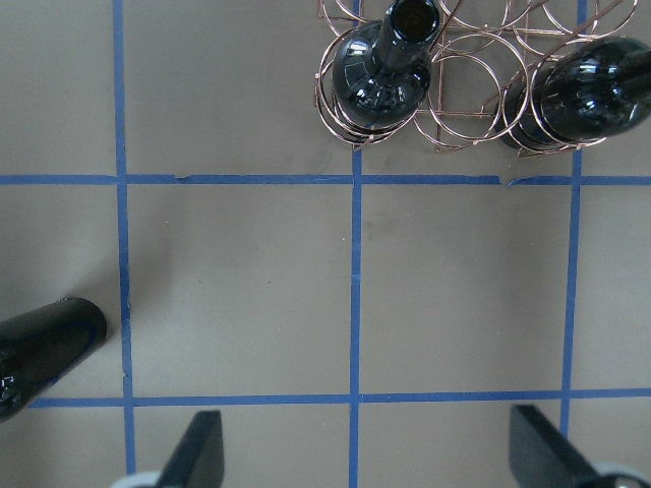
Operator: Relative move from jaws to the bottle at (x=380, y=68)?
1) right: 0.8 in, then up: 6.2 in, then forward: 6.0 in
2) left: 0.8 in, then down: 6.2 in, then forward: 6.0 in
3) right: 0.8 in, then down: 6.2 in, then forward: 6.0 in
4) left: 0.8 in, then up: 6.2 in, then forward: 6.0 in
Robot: 1) right: 0.8 in, then up: 6.2 in, then forward: 6.0 in
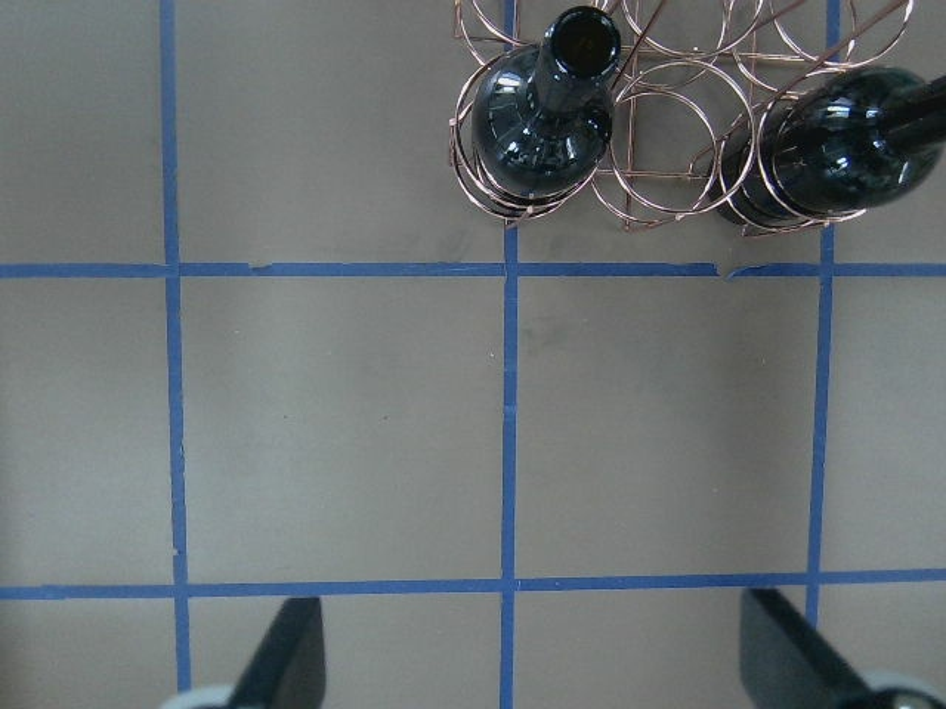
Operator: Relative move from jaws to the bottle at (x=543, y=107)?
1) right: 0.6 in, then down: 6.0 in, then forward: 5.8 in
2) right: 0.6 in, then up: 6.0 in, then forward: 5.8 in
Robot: 2) right: 0.6 in, then up: 6.0 in, then forward: 5.8 in
